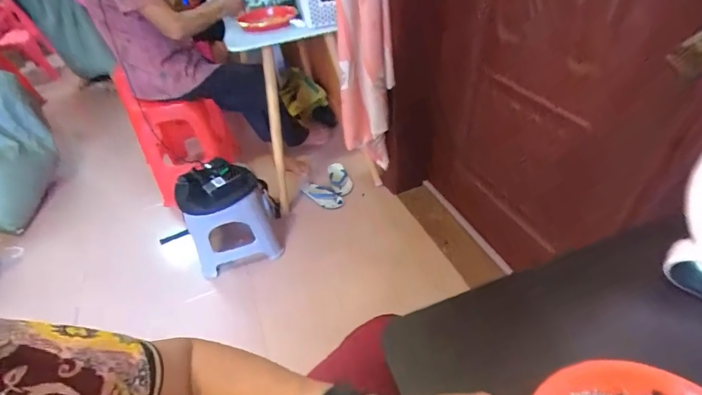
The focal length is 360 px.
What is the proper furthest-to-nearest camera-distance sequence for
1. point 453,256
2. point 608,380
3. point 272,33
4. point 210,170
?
1. point 453,256
2. point 210,170
3. point 272,33
4. point 608,380

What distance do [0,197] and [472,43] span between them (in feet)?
6.606

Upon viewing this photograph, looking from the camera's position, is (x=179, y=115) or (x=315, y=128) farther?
(x=315, y=128)

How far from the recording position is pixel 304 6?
1060 mm

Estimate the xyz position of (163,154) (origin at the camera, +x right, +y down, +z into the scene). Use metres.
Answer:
(-0.839, -0.192, 1.602)

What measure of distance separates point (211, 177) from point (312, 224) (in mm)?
504

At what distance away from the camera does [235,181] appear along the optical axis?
1236mm

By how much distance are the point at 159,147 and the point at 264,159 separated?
18.32 inches

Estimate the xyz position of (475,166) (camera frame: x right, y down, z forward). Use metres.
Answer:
(0.555, -0.140, 1.604)

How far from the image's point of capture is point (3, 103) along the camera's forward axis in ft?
4.798

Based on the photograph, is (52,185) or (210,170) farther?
(52,185)

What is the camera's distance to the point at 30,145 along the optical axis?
1.561m

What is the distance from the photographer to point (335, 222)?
1.578 metres

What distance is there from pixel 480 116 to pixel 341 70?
0.629 metres

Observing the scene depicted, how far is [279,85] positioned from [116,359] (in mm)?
1970

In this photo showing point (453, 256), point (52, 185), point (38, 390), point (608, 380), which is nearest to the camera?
point (38, 390)

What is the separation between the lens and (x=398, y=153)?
170.6cm

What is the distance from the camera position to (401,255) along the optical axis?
1.437m

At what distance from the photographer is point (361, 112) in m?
1.443

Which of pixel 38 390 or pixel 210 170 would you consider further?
pixel 210 170

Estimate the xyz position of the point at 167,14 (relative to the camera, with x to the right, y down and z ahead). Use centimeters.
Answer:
(-62.8, -62.8, 122.9)

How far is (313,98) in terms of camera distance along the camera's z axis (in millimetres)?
2121

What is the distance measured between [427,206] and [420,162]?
1.076 ft
